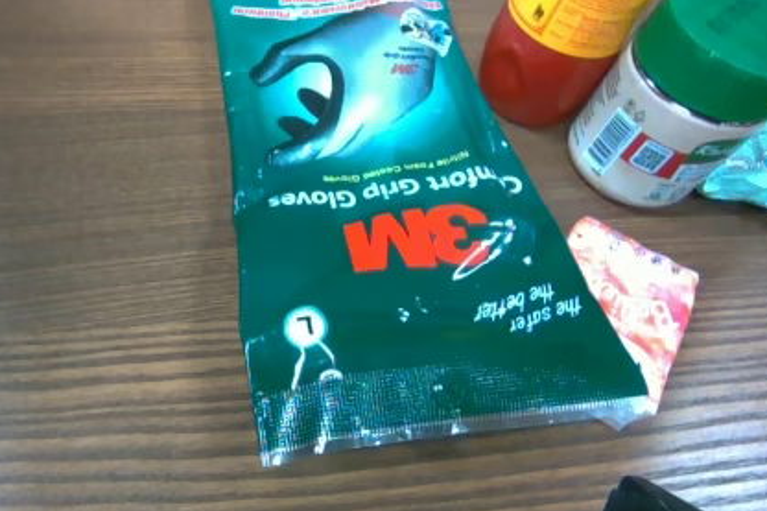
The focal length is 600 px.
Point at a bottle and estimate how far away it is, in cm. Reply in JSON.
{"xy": [725, 52], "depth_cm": 23.1}
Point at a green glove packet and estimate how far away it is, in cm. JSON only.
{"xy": [426, 331], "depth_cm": 22.0}
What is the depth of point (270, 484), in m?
0.22
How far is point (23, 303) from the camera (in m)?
0.24
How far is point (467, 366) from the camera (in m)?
0.22
